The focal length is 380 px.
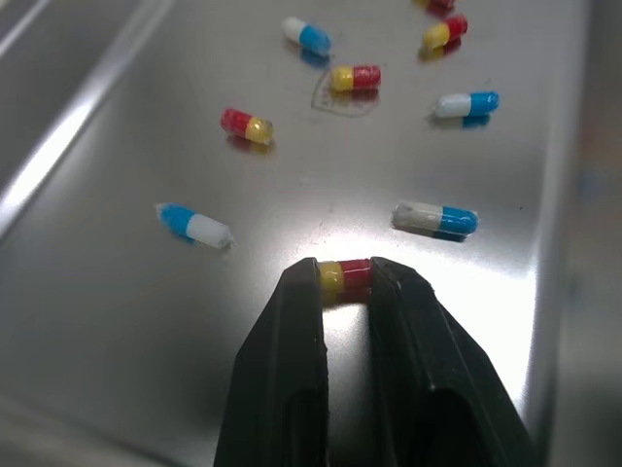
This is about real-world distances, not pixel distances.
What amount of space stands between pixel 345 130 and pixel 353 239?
4.0 centimetres

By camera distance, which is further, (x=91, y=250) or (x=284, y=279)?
(x=91, y=250)

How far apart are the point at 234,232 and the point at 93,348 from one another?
0.163 feet

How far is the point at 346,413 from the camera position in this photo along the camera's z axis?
0.306 feet

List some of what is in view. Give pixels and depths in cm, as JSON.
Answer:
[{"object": "red-yellow capsule", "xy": [344, 276], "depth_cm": 10.2}, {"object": "loose capsules", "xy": [434, 218], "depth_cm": 11.1}]

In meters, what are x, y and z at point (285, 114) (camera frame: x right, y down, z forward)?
(-0.010, -0.041, 0.134)

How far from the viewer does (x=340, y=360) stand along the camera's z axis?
98 millimetres

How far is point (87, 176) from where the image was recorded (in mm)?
126

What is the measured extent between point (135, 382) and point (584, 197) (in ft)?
0.440

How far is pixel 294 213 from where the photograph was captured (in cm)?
11.8

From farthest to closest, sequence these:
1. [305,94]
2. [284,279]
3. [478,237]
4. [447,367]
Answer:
[305,94]
[478,237]
[284,279]
[447,367]

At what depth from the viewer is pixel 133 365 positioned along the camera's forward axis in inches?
3.97

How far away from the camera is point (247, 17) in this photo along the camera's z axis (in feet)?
0.511

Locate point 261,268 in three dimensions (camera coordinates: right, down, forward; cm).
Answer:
(-1.5, 1.1, 11.1)

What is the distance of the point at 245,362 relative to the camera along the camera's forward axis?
0.221 ft

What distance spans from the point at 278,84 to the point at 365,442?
11.8 centimetres

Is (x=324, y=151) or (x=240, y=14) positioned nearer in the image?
(x=324, y=151)

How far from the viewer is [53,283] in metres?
0.111
